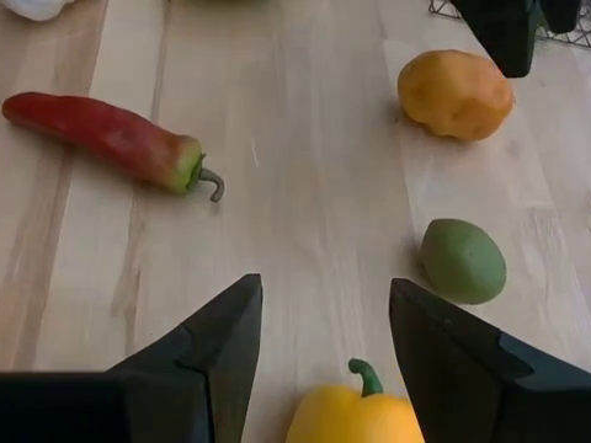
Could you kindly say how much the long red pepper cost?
I'm afraid the photo can't tell me what the red pepper cost.
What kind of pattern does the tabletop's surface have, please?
Wood grain in long strips
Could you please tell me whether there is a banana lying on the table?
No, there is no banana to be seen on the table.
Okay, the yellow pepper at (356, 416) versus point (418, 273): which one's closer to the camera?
the yellow pepper at (356, 416)
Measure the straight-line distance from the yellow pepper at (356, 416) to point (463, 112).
around 233 millimeters
